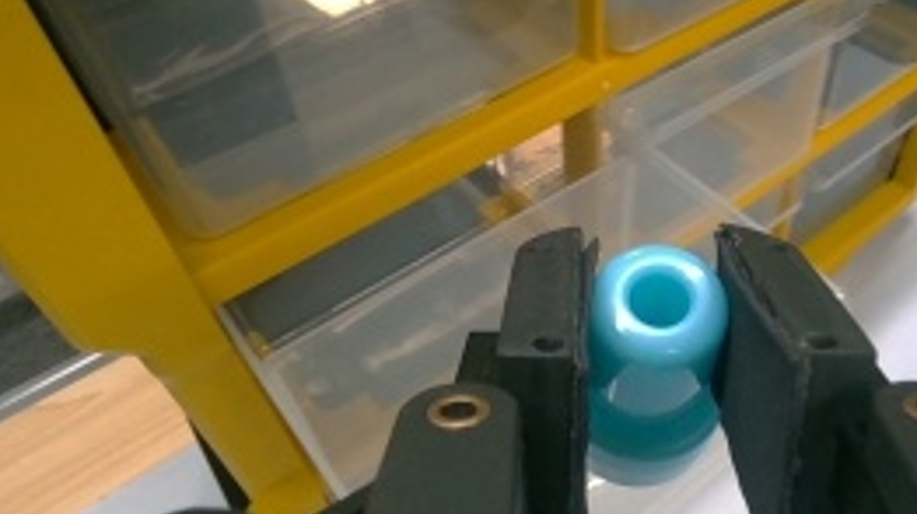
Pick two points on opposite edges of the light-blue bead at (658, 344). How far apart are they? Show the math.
Actual size ≈ 3.0 cm
Edge pixels: (658, 246), (658, 480)
Size in the image = 480 - 246 = 234 px
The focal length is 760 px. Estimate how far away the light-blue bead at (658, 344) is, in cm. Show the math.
Depth = focal length · actual size / size in the image = 760 · 3.0 / 234 = 9.7 cm
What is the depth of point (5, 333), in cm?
122.9
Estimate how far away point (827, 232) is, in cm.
42.8
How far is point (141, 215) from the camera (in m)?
0.140
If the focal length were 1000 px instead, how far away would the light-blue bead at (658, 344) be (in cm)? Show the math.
Depth = focal length · actual size / size in the image = 1000 · 3.0 / 234 = 12.8 cm
